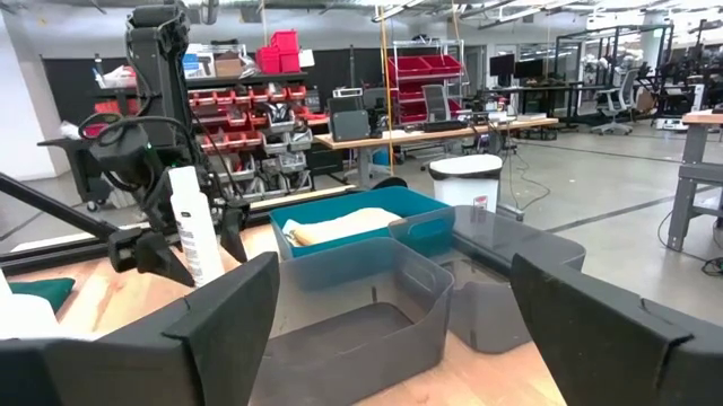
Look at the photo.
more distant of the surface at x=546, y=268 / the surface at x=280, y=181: surface at x=280, y=181
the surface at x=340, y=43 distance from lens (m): 4.84
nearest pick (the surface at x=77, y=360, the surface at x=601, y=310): surface at x=77, y=360
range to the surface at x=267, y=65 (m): 2.42
